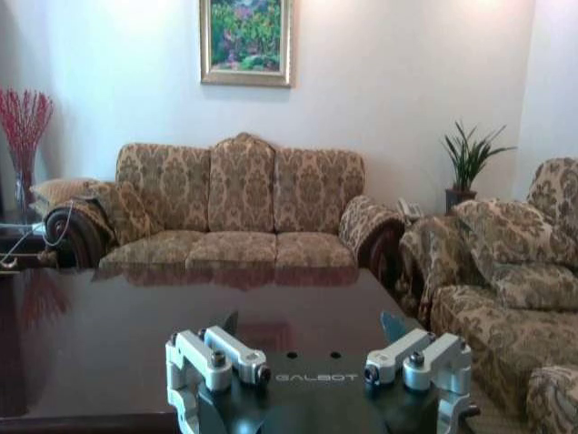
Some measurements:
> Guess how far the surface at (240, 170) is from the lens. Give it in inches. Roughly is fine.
97 inches.
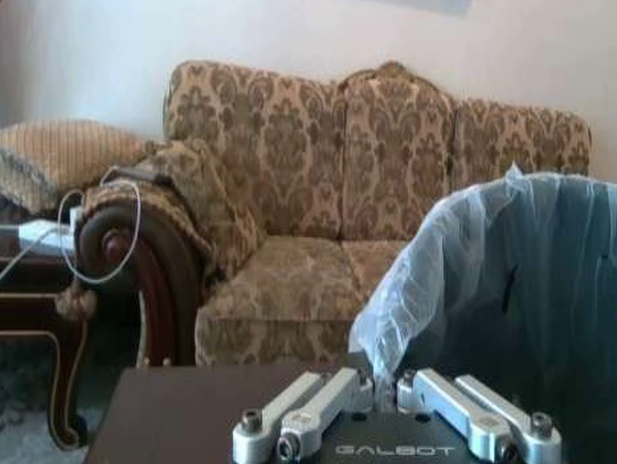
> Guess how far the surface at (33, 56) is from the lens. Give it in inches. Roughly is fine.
79 inches.
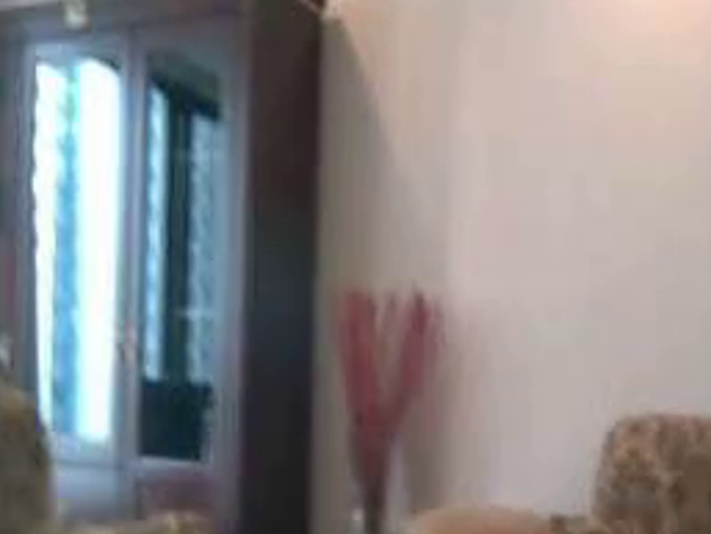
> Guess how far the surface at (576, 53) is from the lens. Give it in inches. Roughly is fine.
118 inches.
